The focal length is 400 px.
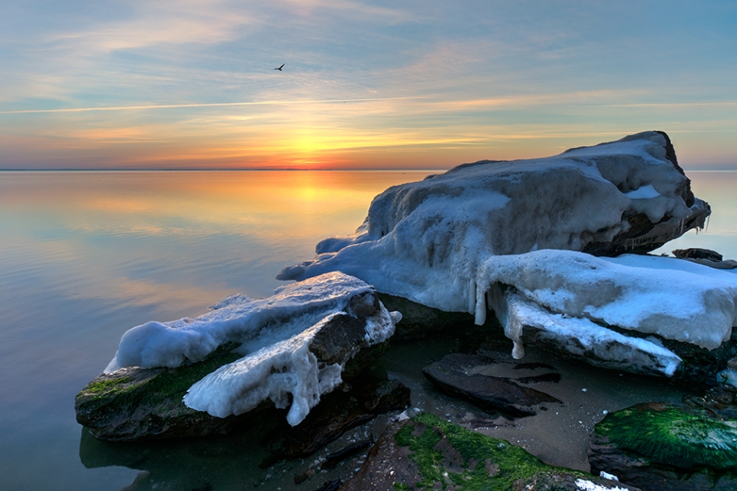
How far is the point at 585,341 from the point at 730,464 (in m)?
2.19

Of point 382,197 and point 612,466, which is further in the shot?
point 382,197

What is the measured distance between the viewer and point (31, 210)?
29344mm

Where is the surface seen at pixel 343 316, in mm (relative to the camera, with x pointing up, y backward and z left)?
(-1253, -7113, 437)

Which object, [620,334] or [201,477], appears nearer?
[201,477]

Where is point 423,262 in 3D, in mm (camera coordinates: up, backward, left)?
(-453, -10477, -1423)

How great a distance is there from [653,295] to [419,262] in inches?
209

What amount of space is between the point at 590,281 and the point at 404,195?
6840mm

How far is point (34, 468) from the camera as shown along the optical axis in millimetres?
5672

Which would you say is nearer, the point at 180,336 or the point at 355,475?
the point at 355,475

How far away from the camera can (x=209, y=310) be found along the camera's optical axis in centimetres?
1110

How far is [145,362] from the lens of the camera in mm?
6465

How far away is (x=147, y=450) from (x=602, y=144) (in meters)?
16.7

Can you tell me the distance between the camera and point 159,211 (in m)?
30.5

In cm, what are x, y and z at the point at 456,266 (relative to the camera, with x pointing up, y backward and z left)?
(-48, -943, -206)

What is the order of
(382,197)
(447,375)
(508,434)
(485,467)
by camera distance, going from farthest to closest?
(382,197) → (447,375) → (508,434) → (485,467)

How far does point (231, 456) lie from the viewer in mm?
5641

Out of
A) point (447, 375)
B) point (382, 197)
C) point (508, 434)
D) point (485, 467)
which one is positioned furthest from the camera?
point (382, 197)

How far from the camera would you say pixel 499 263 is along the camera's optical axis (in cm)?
802

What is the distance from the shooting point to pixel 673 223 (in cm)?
1235

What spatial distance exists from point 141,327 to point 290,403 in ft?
9.26

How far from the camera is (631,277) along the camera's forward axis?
6645 mm

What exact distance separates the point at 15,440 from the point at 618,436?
870 centimetres
